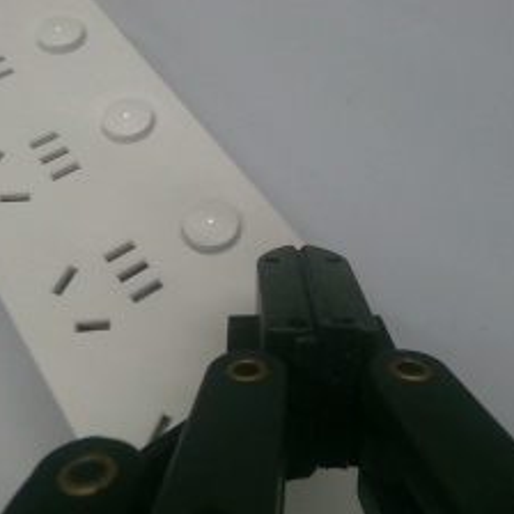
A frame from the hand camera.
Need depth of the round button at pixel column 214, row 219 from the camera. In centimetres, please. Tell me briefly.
12.3 cm from the camera.
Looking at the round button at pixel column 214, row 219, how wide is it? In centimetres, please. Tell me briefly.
1.4 cm or so.
